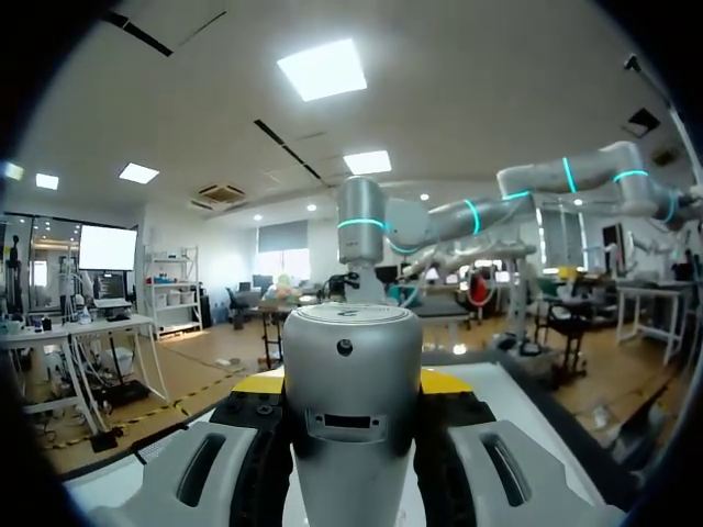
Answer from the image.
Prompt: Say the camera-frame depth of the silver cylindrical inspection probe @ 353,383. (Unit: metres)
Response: 0.067

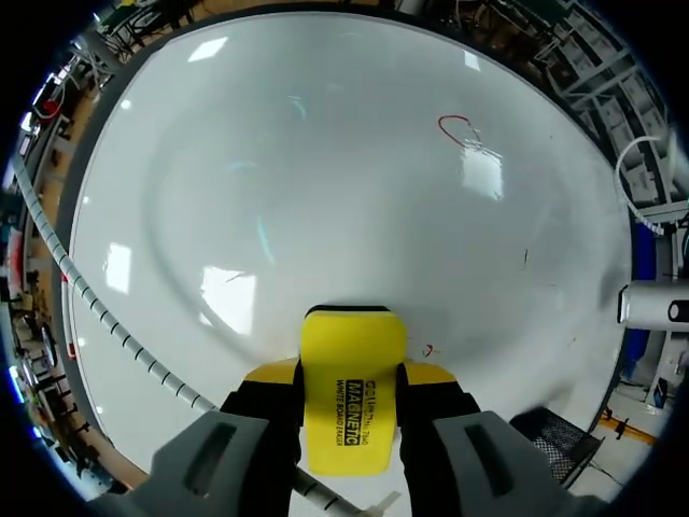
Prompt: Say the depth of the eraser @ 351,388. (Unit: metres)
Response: 0.092

